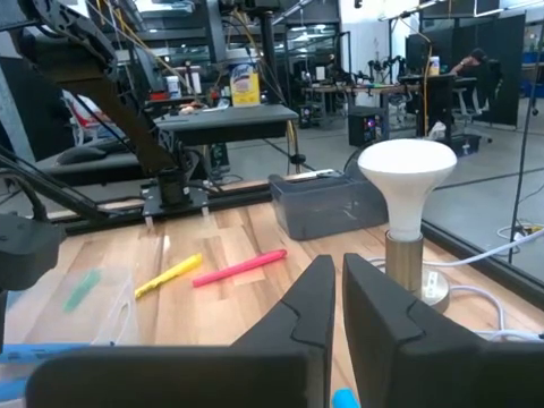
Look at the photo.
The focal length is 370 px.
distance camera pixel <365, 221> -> About 595 mm
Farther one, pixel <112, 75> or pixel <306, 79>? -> Pixel <306, 79>
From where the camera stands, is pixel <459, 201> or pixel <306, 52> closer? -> Pixel <459, 201>
